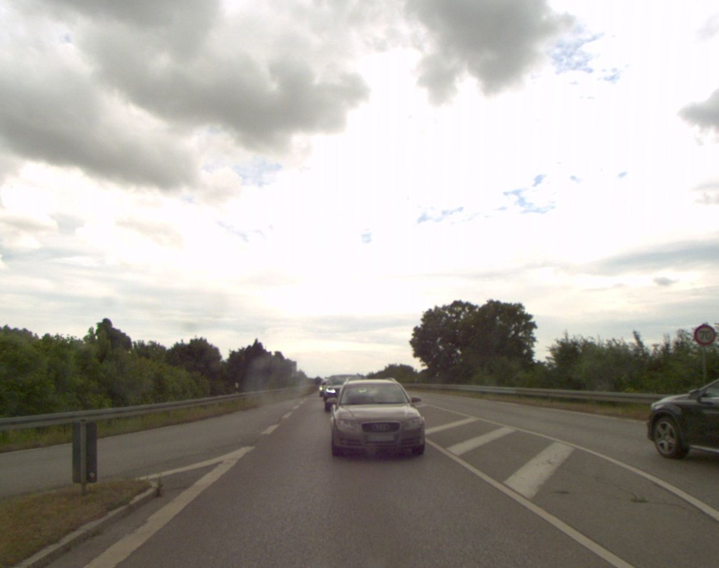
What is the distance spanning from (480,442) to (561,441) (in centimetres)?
179

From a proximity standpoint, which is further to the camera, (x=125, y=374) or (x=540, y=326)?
(x=540, y=326)

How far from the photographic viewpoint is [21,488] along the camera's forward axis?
774cm

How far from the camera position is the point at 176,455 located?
11.0 metres

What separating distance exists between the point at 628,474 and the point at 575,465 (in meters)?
0.97

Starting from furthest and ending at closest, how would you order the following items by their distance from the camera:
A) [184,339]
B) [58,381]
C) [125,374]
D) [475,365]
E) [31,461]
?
1. [184,339]
2. [475,365]
3. [125,374]
4. [58,381]
5. [31,461]

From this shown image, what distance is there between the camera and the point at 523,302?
5247 cm

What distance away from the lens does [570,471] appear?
8244 mm

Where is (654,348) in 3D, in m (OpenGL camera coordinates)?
(11.72, -2.67, -21.90)

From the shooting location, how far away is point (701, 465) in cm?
864

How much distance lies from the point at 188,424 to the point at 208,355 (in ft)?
185

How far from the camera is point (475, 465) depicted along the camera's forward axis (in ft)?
29.6

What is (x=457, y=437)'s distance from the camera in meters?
13.0

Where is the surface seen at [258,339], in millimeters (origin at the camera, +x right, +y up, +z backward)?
(-13923, -7724, -72092)

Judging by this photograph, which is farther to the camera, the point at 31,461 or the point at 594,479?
the point at 31,461

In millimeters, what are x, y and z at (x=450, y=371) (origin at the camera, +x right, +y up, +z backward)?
(9300, -9182, -55021)

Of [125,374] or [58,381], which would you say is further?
[125,374]

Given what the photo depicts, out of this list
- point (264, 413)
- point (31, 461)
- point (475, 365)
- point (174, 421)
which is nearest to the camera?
point (31, 461)

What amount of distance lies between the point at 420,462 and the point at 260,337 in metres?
64.7

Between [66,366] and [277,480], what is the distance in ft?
78.1

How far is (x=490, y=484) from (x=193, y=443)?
8.42 m

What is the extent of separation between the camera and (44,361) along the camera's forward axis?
2396 cm

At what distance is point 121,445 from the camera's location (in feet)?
43.3
